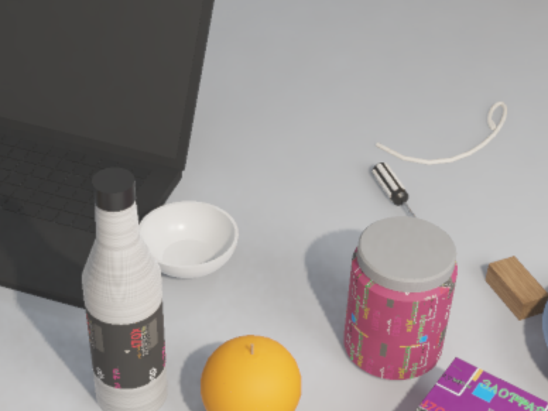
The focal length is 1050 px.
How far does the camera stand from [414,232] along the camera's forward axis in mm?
887

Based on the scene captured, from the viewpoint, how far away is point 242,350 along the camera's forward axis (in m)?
0.84

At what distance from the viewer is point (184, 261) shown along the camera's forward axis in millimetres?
1023

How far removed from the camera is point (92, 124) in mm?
1142

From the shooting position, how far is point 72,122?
3.765ft

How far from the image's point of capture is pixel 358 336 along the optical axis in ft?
2.96
